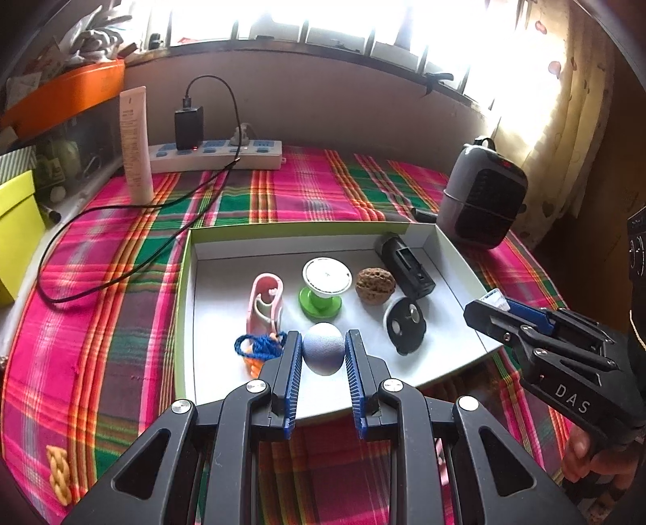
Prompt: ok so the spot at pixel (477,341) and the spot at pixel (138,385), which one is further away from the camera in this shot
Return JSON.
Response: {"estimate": "spot at pixel (477,341)"}

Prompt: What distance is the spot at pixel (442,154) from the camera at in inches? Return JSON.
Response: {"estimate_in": 21.8}

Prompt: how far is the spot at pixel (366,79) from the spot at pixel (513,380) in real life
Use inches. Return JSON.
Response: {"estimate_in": 22.3}

